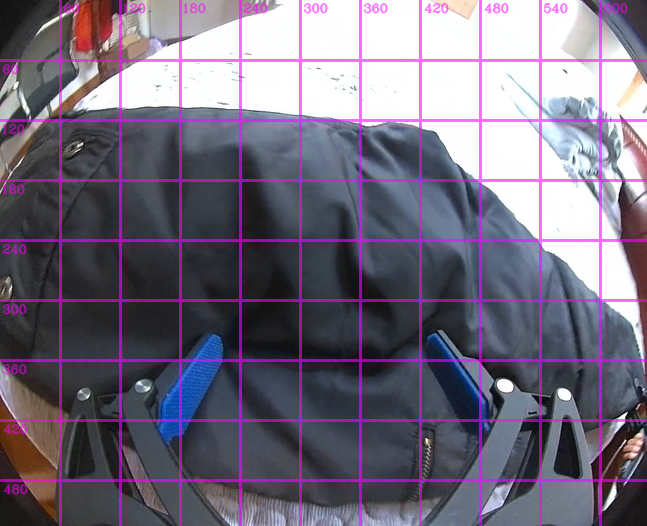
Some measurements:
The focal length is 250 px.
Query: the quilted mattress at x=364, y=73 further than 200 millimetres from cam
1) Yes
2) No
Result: 1) Yes
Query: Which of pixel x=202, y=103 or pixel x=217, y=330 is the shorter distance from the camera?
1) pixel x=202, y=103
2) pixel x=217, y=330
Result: 2) pixel x=217, y=330
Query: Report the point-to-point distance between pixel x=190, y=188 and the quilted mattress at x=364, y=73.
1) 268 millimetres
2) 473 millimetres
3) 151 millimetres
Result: 2) 473 millimetres
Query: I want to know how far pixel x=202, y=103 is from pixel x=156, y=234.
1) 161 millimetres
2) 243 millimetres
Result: 2) 243 millimetres
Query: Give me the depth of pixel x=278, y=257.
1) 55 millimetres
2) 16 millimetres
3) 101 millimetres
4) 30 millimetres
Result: 3) 101 millimetres
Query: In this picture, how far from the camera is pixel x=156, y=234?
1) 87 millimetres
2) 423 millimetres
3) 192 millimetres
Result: 1) 87 millimetres
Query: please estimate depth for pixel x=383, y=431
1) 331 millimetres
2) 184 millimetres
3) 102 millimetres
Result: 3) 102 millimetres
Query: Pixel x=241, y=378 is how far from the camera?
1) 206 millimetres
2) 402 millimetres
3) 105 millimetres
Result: 3) 105 millimetres
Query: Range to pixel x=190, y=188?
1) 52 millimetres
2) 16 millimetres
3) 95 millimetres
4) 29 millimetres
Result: 3) 95 millimetres
